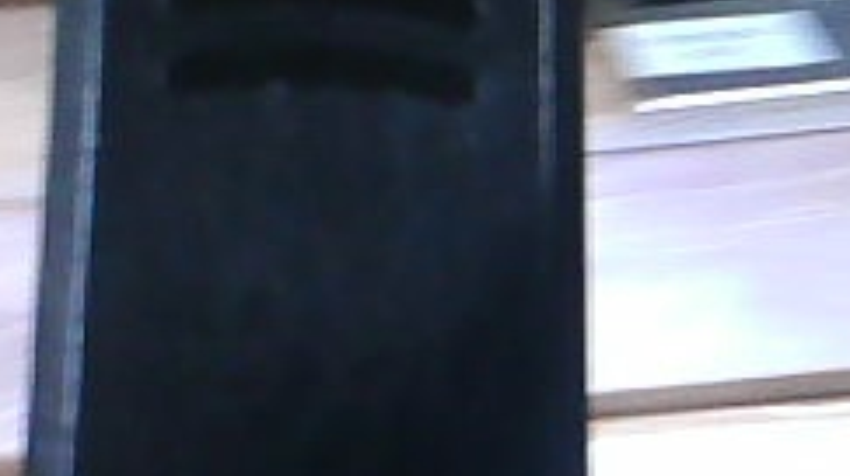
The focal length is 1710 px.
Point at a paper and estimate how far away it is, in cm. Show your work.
Pixel: (690, 47)
Edges: (619, 54), (831, 35)
Apparent size = √((831 - 619)² + (54 - 35)²) = 213 px
Physical size ≈ 9.6 cm
Distance = focal length · physical size / apparent size = 1710 · 9.6 / 213 = 77.1 cm
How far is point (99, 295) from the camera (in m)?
0.095
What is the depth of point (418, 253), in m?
0.096
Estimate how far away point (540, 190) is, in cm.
9.8
